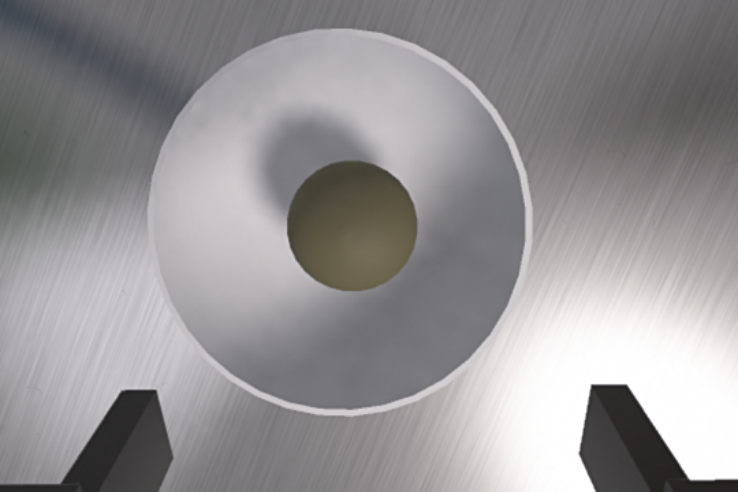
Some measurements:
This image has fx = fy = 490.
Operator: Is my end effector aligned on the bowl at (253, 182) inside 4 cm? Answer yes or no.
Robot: No
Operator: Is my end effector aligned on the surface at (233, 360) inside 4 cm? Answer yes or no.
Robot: No
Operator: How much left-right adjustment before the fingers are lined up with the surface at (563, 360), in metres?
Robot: 0.110 m to the right
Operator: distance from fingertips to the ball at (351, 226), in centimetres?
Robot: Around 10.0 cm
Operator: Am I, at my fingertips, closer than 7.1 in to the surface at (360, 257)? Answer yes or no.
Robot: Yes
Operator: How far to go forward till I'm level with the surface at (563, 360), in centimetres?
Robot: Around 13.1 cm
